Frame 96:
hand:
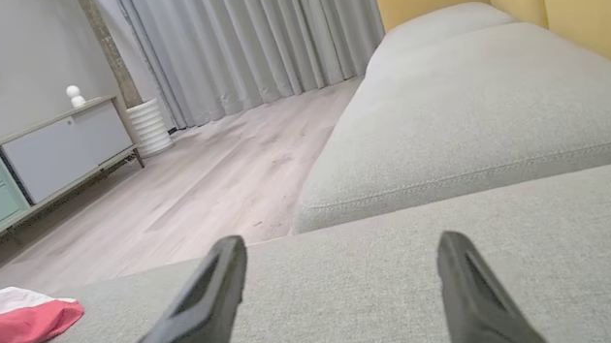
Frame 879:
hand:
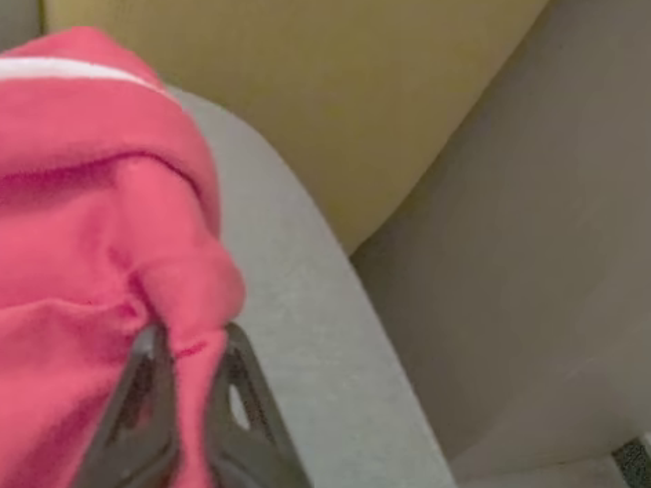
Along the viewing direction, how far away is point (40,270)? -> 0.4 ft.
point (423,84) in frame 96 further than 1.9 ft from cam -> Yes.
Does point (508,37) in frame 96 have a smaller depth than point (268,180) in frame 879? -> No.
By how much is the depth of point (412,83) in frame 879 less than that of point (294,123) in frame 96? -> 8.0 ft.
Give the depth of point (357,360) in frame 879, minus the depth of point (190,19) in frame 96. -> -12.0 ft.
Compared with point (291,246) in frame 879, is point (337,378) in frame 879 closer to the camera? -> Yes.
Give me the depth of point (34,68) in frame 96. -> 10.0 ft.
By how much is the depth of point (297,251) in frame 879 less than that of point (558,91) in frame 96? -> 1.5 ft.
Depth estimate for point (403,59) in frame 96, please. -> 4.6 ft.
